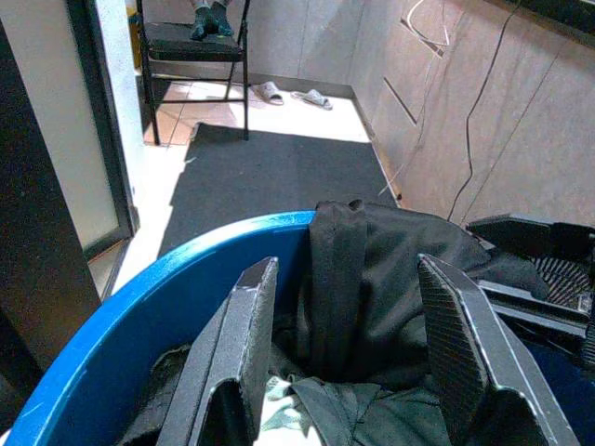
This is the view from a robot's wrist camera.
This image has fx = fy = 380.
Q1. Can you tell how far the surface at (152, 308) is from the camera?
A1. around 7.3 in

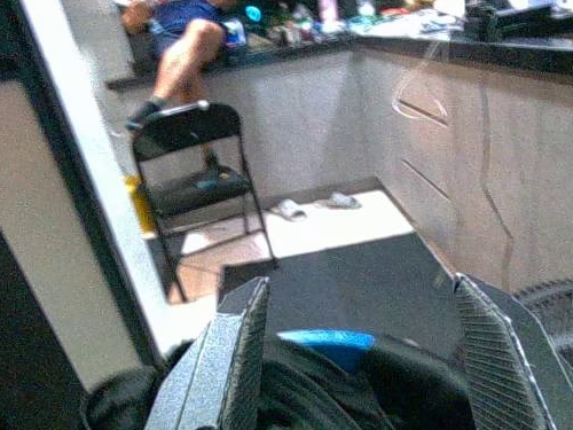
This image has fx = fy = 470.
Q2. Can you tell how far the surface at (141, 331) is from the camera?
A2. around 44.8 in

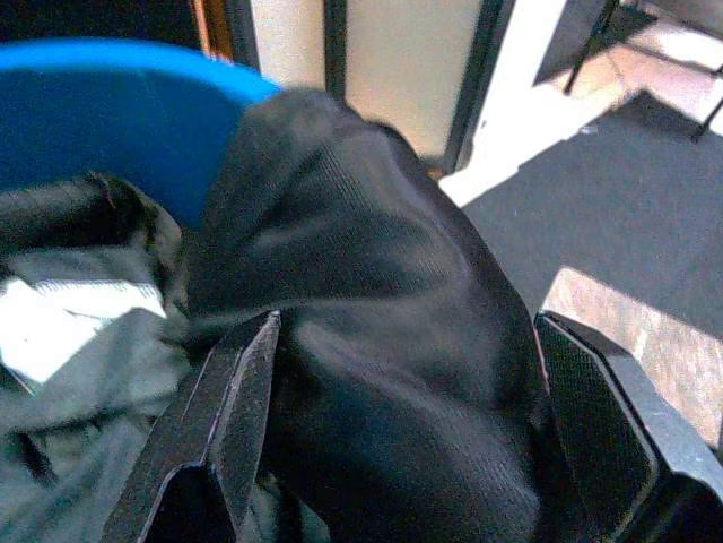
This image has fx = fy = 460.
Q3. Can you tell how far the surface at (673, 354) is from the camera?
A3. around 33.4 in

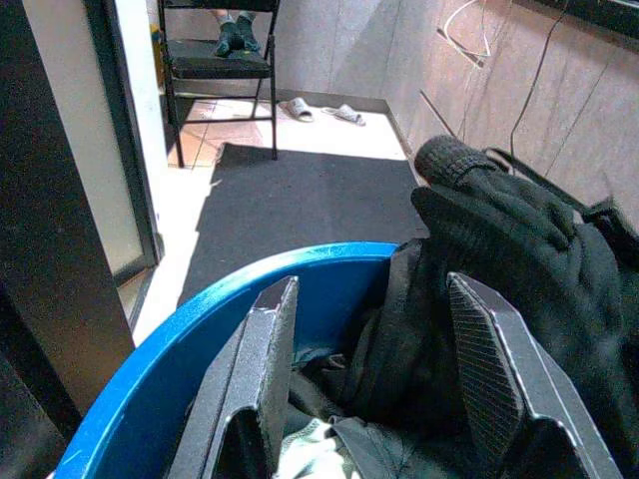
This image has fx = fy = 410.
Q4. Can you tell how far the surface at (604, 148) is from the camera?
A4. around 30.2 in

